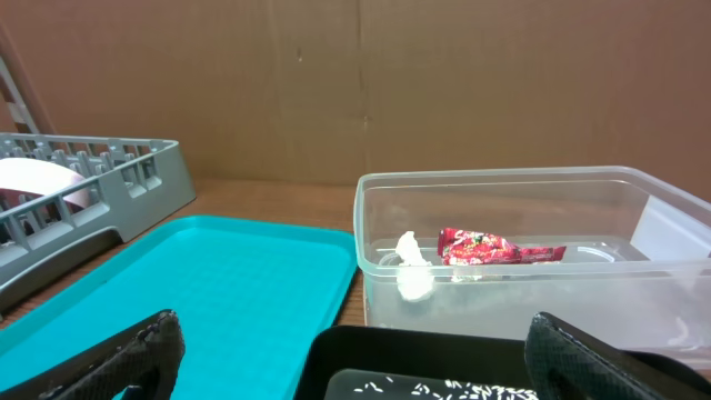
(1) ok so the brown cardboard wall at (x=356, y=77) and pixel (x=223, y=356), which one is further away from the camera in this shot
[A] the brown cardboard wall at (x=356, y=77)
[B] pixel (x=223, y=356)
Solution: [A]
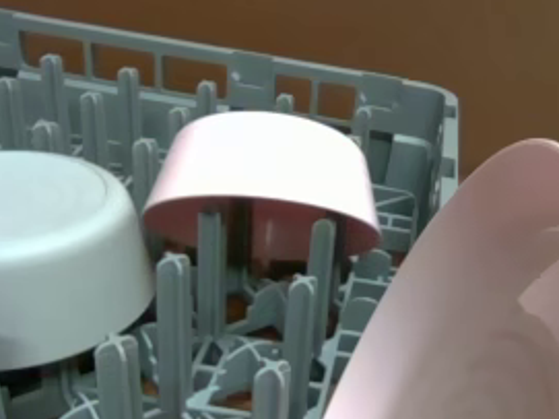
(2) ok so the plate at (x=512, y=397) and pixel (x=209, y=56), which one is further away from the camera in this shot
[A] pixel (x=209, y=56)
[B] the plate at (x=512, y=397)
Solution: [A]
